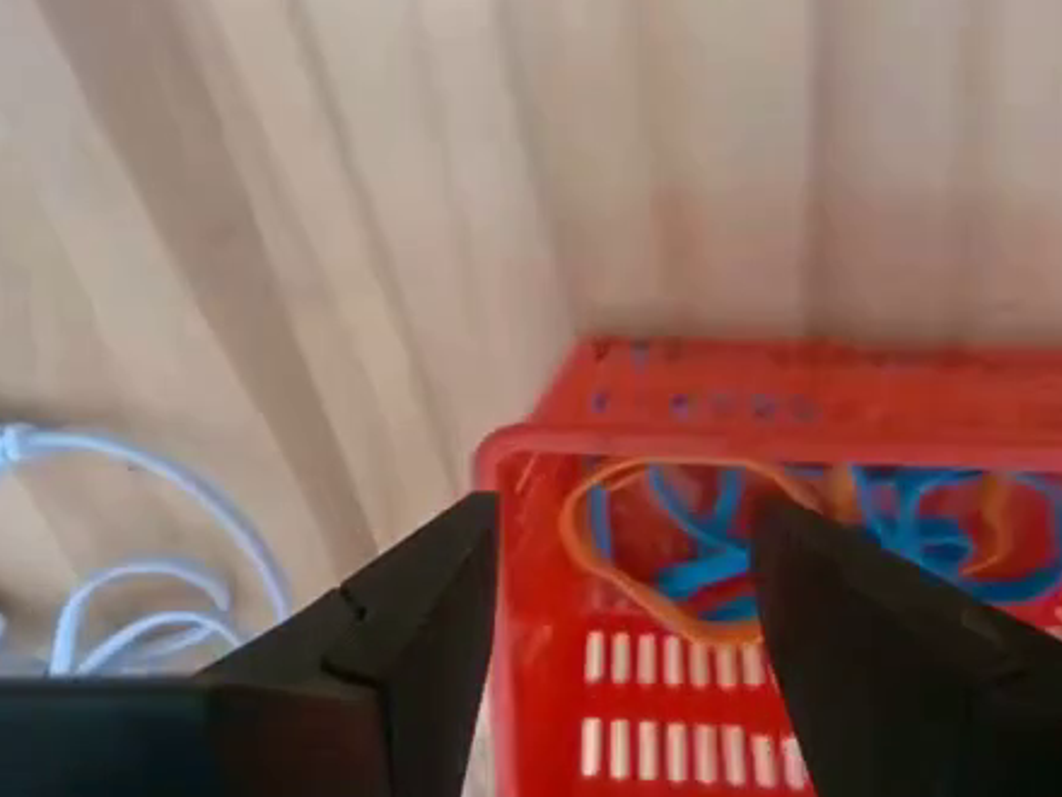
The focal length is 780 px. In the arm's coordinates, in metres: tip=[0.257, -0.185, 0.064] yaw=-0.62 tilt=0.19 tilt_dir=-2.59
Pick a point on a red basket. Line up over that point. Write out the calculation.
Red basket: at (638, 718)
Going straight down, the gripper lands at: (643, 453)
Gap right in the picture ≈ 0.004 m
Gap up in the picture ≈ -0.098 m
Picture right, in the arm's axes = (cos(yaw), sin(yaw)) = (cos(-0.62), sin(-0.62)) = (0.814, -0.581)
Picture up, in the arm's axes = (-sin(yaw), cos(yaw)) = (0.581, 0.814)
Move = gap right × picture right + gap up × picture up = 0.004 × (0.814, -0.581) + (-0.098) × (0.581, 0.814) = (-0.054, -0.082) m
Target = tip + move = (0.257, -0.185) + (-0.054, -0.082) = (0.203, -0.267) m
Distance to move = √((-0.054)² + (-0.082)²) = 0.098 m
Lined up before moving (within 0.02 m)? 0.098 ≥ 0.02, so no
